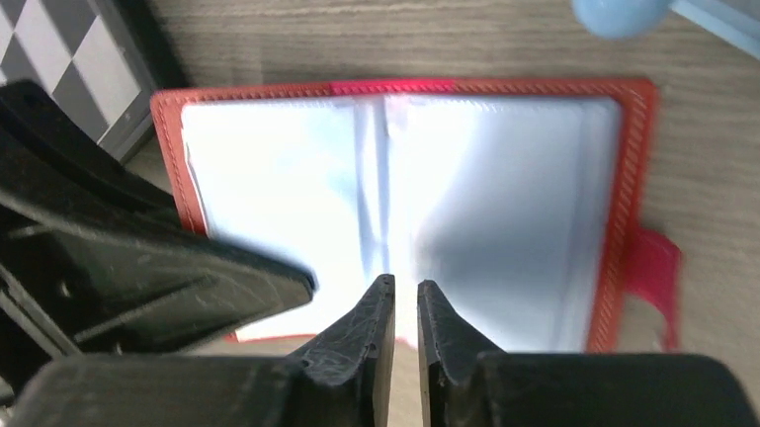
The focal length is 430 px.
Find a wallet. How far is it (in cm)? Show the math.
Location: (453, 182)
Edges: (180, 217), (638, 214)
Size in pixels = sqrt((638 - 180)^2 + (217 - 214)^2) = 458 px
Actual size: about 15.1 cm
Distance from the camera = focal length * actual size / size in pixels = 430 * 15.1 / 458 = 14.2 cm
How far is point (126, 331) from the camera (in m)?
0.159
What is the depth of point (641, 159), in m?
0.117
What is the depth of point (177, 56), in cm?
19.7
